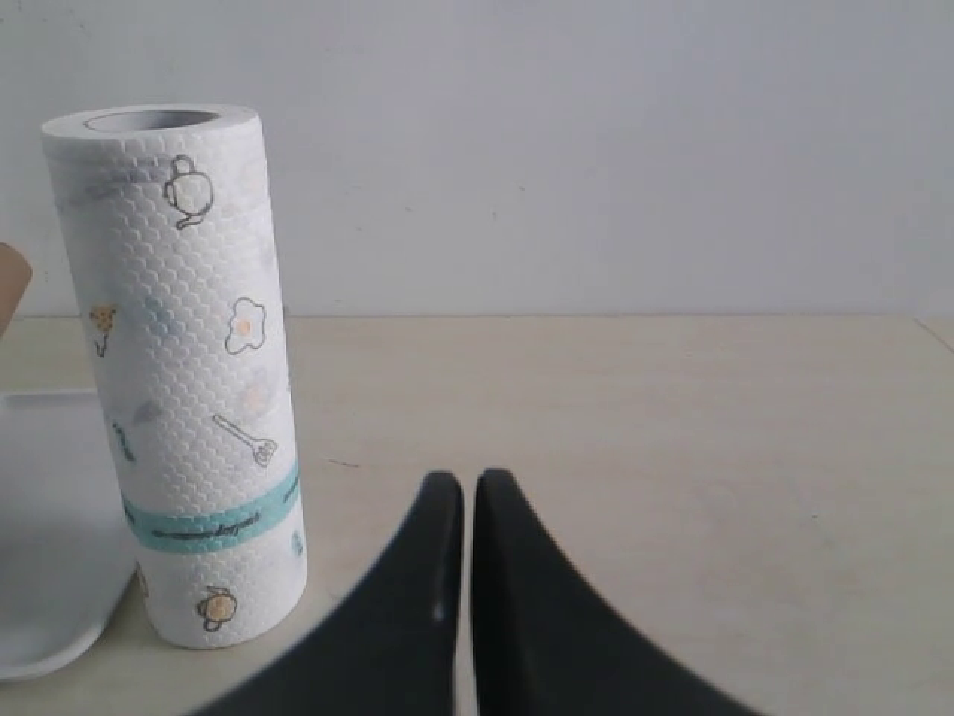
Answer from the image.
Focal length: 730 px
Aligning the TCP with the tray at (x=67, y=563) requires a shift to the left.
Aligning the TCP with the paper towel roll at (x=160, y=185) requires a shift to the left.
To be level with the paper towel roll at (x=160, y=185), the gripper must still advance 6.9 inches.
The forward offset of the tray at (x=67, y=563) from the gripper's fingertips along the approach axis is 9.7 inches.
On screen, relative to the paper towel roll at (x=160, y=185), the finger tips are lower.
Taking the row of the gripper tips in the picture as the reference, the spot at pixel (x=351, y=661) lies below it.
